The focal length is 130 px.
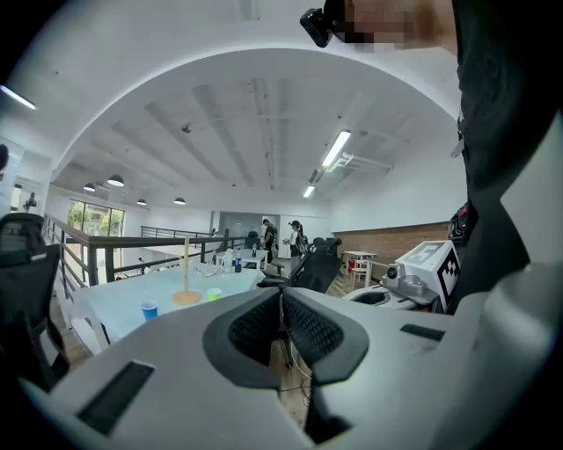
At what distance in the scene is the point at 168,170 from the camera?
4517mm

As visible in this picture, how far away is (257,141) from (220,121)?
114.0 cm

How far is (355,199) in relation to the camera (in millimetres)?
4455

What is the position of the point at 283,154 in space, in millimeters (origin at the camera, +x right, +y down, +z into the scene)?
(119, -2124, 3862)

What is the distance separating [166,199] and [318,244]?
7890mm

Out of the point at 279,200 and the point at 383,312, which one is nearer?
the point at 383,312

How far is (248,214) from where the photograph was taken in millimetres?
6149

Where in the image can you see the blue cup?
(149, 309)

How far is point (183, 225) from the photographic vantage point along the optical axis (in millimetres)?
5699

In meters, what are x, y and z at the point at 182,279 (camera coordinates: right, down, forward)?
(-0.798, 0.467, 0.900)

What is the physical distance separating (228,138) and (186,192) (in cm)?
441.5

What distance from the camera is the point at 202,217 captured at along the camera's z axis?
19.265 feet

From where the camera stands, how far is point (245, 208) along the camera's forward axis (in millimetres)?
6156

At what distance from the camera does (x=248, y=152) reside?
388.9cm

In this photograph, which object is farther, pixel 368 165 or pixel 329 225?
pixel 329 225

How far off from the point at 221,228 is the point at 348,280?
5.628 m

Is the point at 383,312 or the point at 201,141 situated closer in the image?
the point at 383,312

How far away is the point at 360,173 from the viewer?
12.706ft
